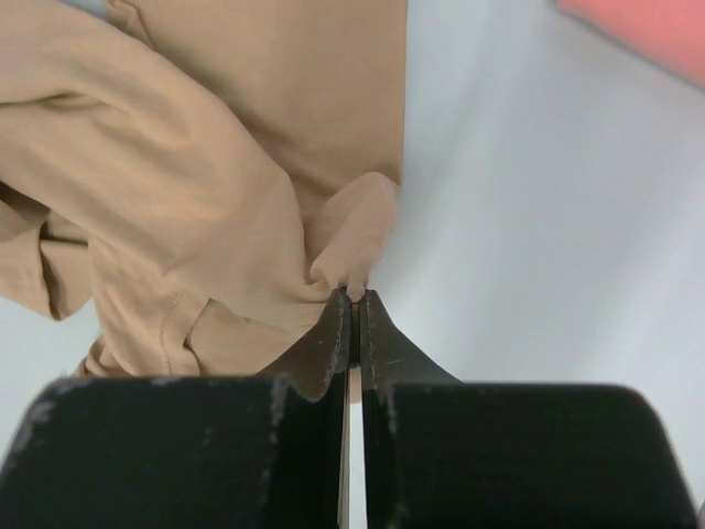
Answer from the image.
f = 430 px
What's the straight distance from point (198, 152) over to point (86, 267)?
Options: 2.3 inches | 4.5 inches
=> 4.5 inches
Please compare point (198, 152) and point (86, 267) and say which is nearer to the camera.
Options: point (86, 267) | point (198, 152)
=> point (198, 152)
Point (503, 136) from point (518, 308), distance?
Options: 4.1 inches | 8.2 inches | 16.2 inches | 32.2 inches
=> 4.1 inches
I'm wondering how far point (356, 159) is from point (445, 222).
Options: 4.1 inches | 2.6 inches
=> 2.6 inches
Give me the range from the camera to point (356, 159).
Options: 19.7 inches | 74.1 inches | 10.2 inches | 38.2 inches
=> 10.2 inches
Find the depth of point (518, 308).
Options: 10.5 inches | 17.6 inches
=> 10.5 inches
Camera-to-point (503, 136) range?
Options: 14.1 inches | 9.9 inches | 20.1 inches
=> 9.9 inches
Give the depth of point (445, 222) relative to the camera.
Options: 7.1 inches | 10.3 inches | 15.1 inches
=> 10.3 inches
